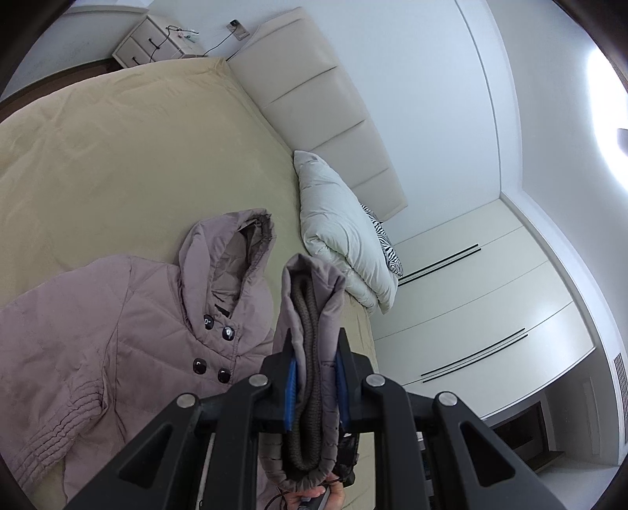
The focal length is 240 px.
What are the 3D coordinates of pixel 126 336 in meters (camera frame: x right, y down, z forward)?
(-0.239, 0.085, 0.230)

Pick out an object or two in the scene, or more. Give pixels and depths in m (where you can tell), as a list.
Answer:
- folded white duvet [342,239]: 1.031 m
- padded headboard [314,102]: 1.261 m
- zebra-print pillow [387,243]
- beige bed [118,148]
- mauve quilted hooded jacket [130,326]: 0.240 m
- white nightstand [157,42]

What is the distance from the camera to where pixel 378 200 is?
6.322 feet

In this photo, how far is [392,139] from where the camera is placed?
1.618 m

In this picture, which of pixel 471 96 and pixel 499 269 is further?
pixel 499 269

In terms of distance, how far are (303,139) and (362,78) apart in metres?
0.634

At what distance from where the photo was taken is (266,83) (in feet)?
3.710

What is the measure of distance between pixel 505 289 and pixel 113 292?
93.80 inches

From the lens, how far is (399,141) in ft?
5.341

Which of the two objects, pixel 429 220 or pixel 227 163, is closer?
pixel 227 163

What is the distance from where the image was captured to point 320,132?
55.90 inches

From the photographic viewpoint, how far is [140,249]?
327 millimetres

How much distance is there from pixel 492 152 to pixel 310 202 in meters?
2.019

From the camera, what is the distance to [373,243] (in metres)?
1.223

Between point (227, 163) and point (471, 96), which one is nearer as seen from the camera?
point (227, 163)

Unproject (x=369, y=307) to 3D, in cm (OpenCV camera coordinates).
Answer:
(36.1, 24.4, 154.9)

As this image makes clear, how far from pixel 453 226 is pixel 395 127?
1265 millimetres

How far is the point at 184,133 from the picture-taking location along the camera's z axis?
0.533m
